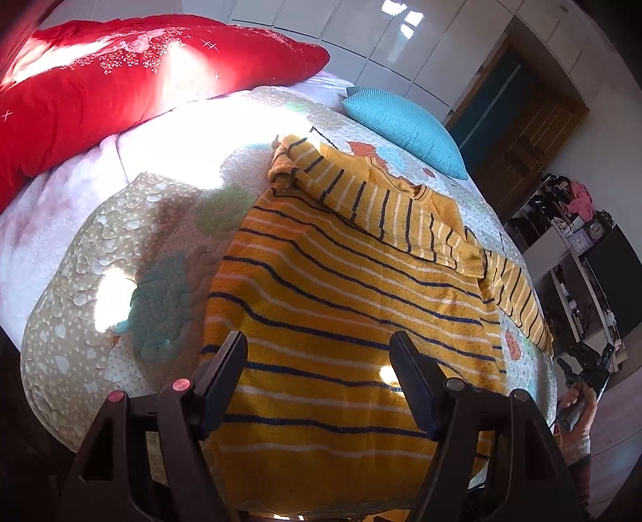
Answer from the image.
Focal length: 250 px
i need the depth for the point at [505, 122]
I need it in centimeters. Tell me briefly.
Seen from the camera, the point at [505, 122] lies at a depth of 210.8 cm.
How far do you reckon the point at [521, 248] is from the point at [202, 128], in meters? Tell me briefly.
The distance of the point at [521, 248] from the point at [202, 128] is about 2.509 m.
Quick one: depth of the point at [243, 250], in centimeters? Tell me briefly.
In this image, the depth of the point at [243, 250] is roughly 20.8 cm.
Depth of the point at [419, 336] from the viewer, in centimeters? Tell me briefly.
The point at [419, 336] sits 23.6 cm from the camera.
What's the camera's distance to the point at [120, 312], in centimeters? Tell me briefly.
The depth of the point at [120, 312] is 14.0 cm.
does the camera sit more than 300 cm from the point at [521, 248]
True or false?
False
